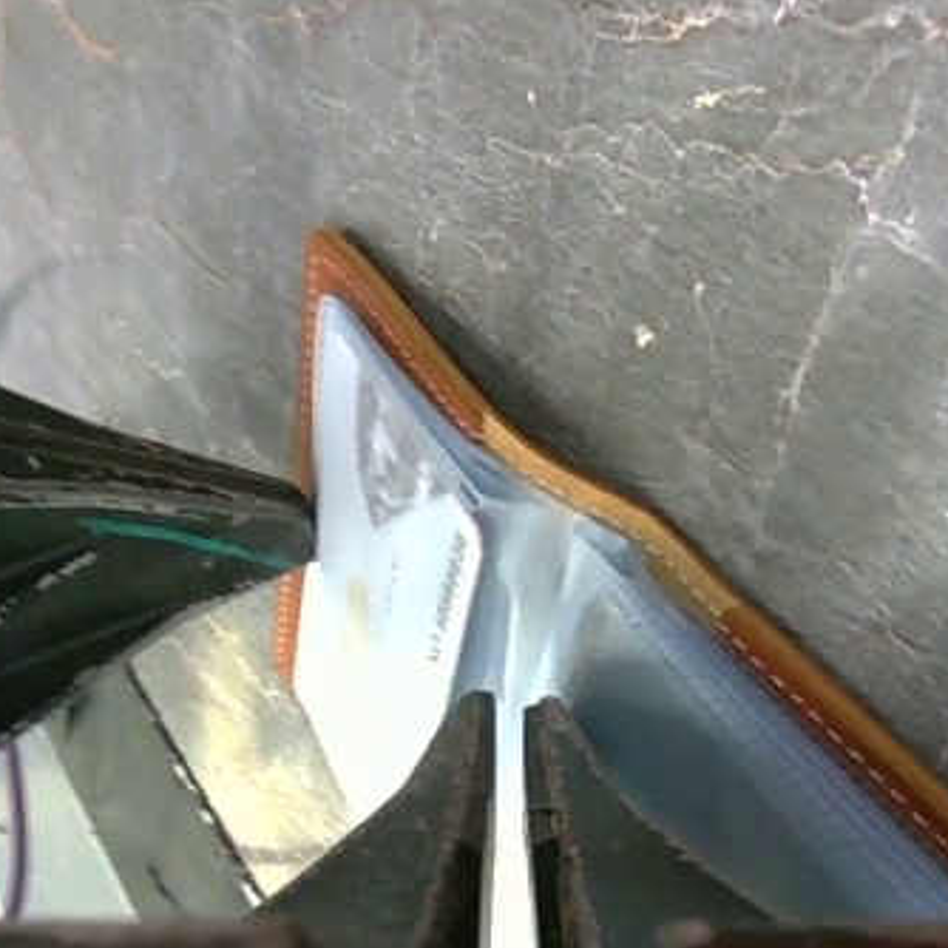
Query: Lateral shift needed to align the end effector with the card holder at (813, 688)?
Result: Best guess: 34 millimeters right.
